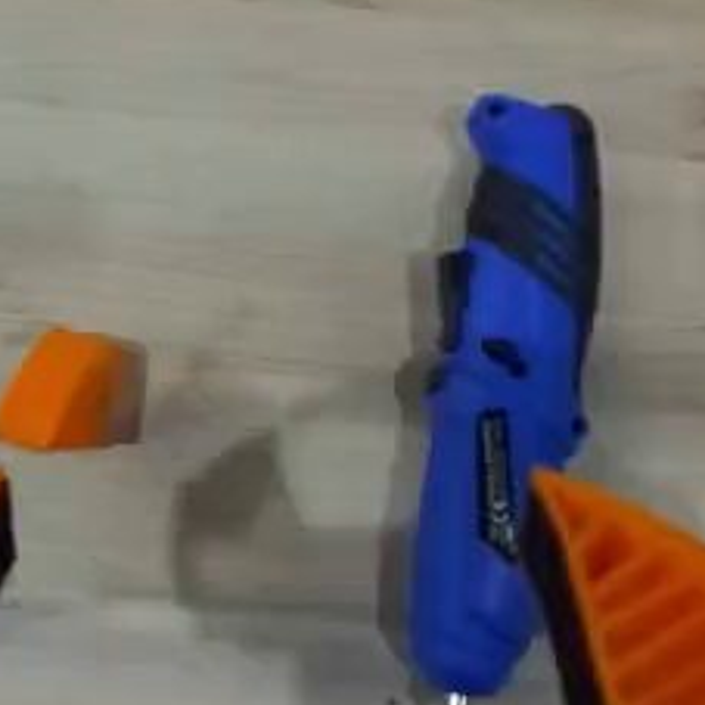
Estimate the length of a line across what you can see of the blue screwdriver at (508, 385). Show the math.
Physical span ≈ 19.6 cm
Opposite edges: (481, 693), (534, 102)
Span in the image = √((534 − 481)² + (693 − 102)²) = 593 px
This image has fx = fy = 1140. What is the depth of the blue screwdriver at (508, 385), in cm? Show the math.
Distance from the camera = focal length × physical span / span in the image = 1140 × 19.6 / 593 = 37.7 cm
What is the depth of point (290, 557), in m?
0.416
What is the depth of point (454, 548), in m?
0.372
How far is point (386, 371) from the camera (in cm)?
41.3
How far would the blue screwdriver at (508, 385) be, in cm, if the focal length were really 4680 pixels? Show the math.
Distance from the camera = focal length × physical span / span in the image = 4680 × 19.6 / 593 = 154.7 cm
